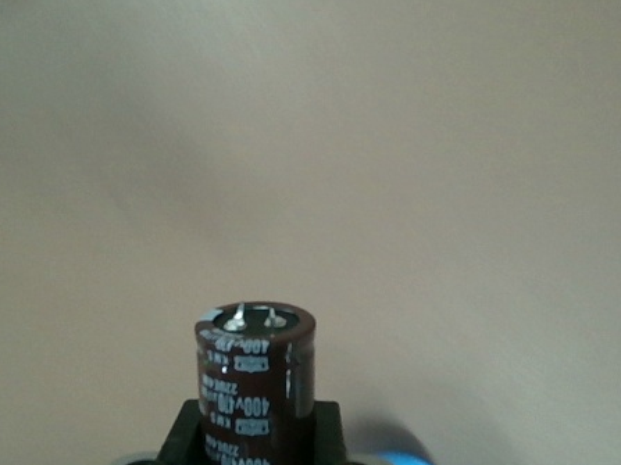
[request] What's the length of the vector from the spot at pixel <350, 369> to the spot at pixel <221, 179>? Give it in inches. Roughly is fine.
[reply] 5
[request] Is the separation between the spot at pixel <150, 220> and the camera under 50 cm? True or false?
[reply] True.
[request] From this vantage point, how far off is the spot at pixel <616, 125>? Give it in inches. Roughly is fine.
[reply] 12
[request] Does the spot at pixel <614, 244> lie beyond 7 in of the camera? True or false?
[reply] True.
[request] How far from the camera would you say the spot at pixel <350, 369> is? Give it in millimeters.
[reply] 322
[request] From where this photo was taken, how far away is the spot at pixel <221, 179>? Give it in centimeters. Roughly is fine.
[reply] 32
